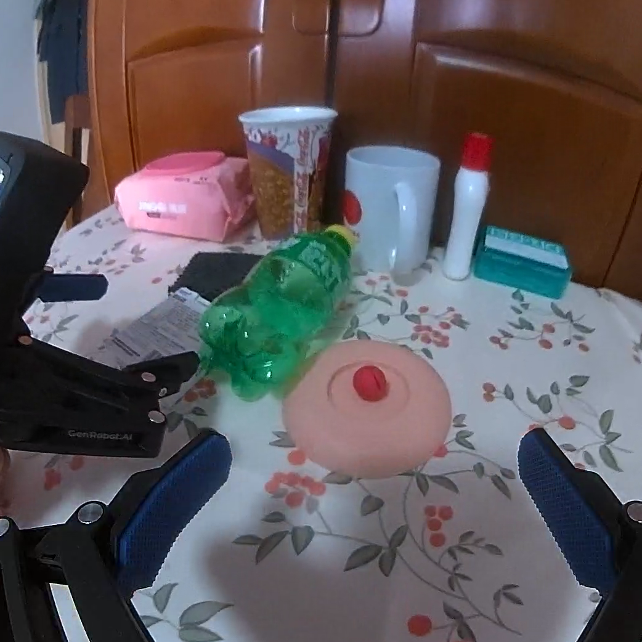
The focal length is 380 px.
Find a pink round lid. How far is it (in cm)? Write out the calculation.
Position in the image: (368, 408)
Endpoints: (286, 395), (451, 423)
Span in pixels = sqrt((451 - 286)^2 + (423 - 395)^2) = 167 px
Physical span ≈ 9.6 cm
Distance = focal length * physical span / span in pixels = 380 * 9.6 / 167 = 21.8 cm
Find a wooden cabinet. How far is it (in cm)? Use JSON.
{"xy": [490, 84], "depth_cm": 27.3}
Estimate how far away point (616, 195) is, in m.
0.293
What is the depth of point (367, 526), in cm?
16.1
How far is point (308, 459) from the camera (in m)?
0.188
